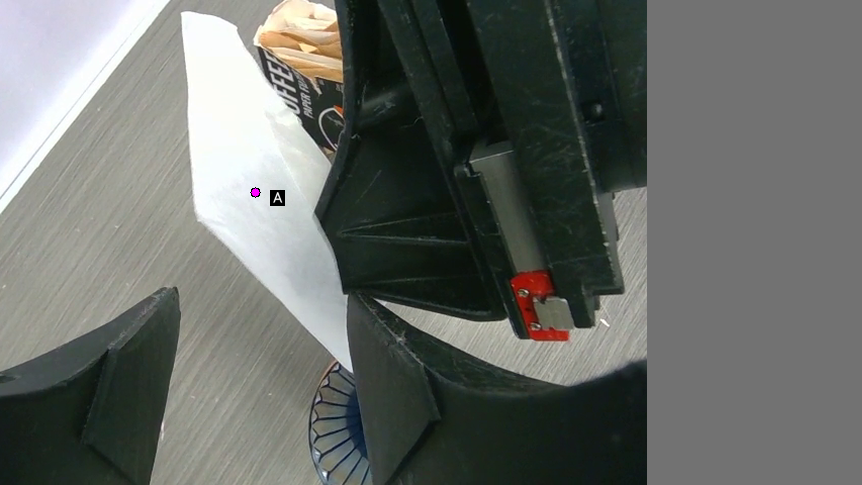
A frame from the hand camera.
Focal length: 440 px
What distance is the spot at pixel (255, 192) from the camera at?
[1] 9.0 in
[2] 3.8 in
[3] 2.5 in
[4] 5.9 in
[4]
